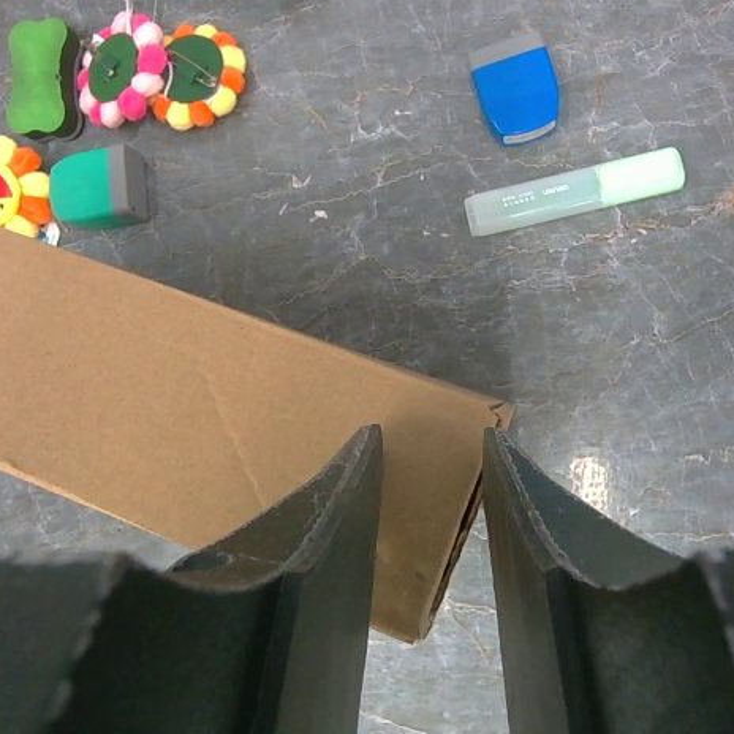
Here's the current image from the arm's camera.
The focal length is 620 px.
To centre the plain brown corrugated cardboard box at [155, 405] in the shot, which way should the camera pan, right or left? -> Left.
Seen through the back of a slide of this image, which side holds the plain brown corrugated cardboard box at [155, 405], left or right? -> Right.
